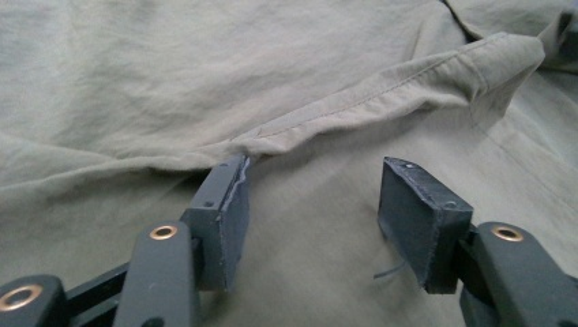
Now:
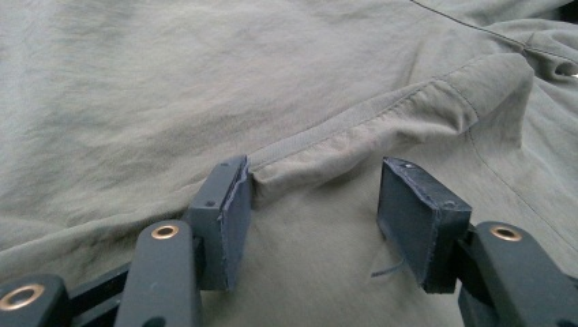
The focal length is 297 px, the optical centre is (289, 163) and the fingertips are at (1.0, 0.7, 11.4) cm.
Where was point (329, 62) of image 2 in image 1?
[342, 35]
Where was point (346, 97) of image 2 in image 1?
[359, 65]
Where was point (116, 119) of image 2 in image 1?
[155, 75]
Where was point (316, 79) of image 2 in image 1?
[331, 49]
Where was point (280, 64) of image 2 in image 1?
[297, 35]
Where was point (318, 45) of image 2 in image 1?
[331, 20]
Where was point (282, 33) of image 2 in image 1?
[299, 9]
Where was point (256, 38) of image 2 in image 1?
[276, 13]
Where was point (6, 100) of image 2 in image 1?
[56, 52]
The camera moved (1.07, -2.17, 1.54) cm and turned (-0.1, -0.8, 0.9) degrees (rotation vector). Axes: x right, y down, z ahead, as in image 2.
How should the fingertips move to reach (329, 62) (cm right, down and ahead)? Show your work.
In image 1: (342, 35)
Lens distortion: small
With the camera's turn undone = (342, 35) rotated by (0.1, 0.8, -0.9) degrees = (344, 33)
Disparity in y = 33 − 62 = -29 px
Pixels from centre = 33 − 163 = -130 px
Depth = (focal length × move down − pixels from centre × move ahead) / disparity = (297 × (-2.17) − (-130) × 1.54) / (-29) = (-644.49 − (-200.2)) / (-29) = -444.29 / (-29) = 15.3 cm
Right of the camera = (x − centre x) × depth / focal length = (329 − 289) × 15.3 / 297 = 2.1 cm
Down from the camera = (y − centre y) × depth / focal length = (62 − 163) × 15.3 / 297 = -5.2 cm
From the fingertips = (right, down, depth) − fingertips = (2.1, -5.2, 15.3) − (1.0, 0.7, 11.4) = (1.1, -5.9, 3.9) cm
Between the fingers? no
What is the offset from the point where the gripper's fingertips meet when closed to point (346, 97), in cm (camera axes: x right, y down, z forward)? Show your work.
In image 1: (359, 65)
Lens distortion: small
With the camera's turn undone = (359, 65) rotated by (0.1, 0.8, -0.9) degrees = (362, 63)
Disparity in y = 63 − 97 = -34 px
Pixels from centre = 63 − 163 = -100 px
Depth = (focal length × move down − pixels from centre × move ahead) / disparity = (297 × (-2.17) − (-100) × 1.54) / (-34) = (-644.49 − (-154)) / (-34) = -490.49 / (-34) = 14.4 cm
Right of the camera = (x − centre x) × depth / focal length = (346 − 289) × 14.4 / 297 = 2.8 cm
Down from the camera = (y − centre y) × depth / focal length = (97 − 163) × 14.4 / 297 = -3.2 cm
From the fingertips = (right, down, depth) − fingertips = (2.8, -3.2, 14.4) − (1.0, 0.7, 11.4) = (1.8, -3.9, 3.0) cm
Between the fingers? no
